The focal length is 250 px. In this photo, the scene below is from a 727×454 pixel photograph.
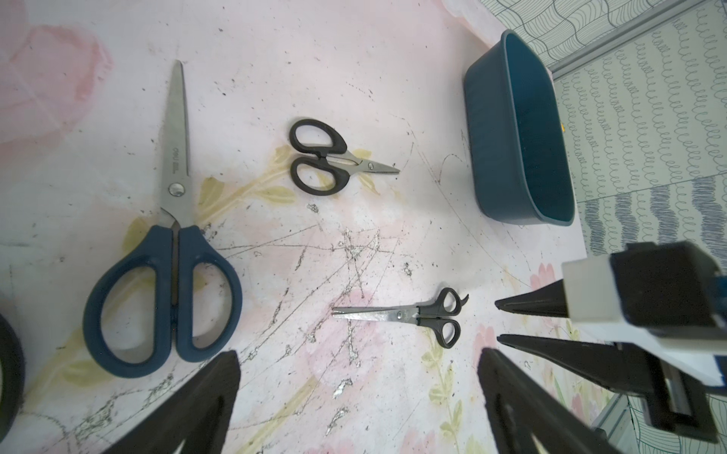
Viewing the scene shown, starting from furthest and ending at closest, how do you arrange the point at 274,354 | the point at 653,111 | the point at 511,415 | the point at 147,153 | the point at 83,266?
the point at 653,111 > the point at 274,354 > the point at 147,153 > the point at 83,266 > the point at 511,415

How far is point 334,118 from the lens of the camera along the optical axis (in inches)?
9.00

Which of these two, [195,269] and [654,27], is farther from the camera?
[654,27]

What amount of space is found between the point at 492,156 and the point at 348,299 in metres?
0.248

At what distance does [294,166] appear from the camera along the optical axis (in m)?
0.195

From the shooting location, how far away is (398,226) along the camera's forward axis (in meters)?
0.251

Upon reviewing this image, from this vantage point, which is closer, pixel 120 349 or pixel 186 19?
pixel 120 349

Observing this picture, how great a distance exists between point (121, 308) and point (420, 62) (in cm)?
35.7

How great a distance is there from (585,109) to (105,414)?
944 mm

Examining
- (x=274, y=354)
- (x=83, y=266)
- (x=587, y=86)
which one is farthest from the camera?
(x=587, y=86)

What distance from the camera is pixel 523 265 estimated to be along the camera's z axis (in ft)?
1.279

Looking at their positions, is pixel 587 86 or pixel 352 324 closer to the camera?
pixel 352 324

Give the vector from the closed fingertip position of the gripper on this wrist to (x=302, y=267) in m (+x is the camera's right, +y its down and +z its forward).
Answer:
(-0.042, -0.019, 0.093)

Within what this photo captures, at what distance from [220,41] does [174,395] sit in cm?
20.3

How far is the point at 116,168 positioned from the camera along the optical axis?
138mm

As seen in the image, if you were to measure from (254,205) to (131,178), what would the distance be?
2.57 inches

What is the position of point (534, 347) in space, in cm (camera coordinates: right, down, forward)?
(13.1, 8.8, 18.9)

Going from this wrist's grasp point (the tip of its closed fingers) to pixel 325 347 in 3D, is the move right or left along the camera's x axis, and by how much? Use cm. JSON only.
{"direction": "left", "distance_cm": 2.4}

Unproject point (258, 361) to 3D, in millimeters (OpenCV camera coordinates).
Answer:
(-64, 83, 162)

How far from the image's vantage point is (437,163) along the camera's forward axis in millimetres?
305

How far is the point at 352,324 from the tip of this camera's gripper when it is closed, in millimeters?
113

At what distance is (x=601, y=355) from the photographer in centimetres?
16.0

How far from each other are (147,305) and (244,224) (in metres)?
0.064

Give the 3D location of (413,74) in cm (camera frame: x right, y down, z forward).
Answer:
(6.6, -16.6, 30.7)

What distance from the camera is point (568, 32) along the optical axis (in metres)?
0.584

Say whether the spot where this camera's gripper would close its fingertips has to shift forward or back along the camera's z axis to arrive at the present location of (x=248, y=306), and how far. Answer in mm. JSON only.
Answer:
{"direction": "forward", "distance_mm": 69}

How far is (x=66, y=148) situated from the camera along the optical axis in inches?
5.04
